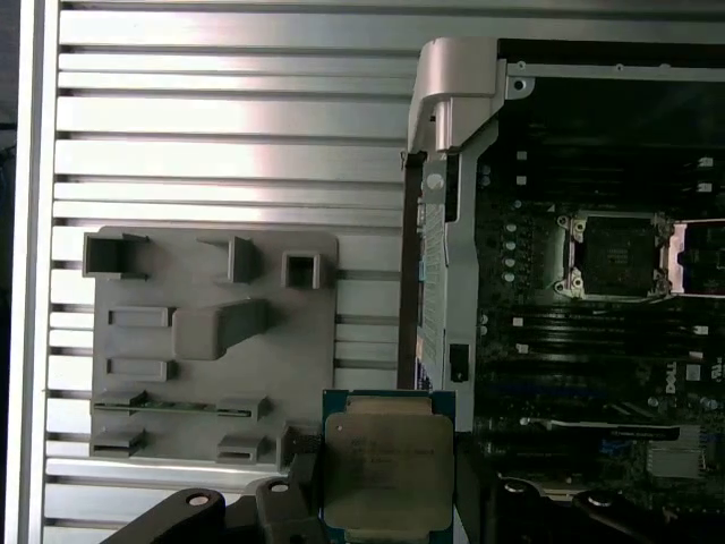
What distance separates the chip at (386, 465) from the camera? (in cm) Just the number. 14.7
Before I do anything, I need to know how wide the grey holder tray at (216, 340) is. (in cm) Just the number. 21.7
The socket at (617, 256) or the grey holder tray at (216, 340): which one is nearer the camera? grey holder tray
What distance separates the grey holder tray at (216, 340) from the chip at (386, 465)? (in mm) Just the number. 149
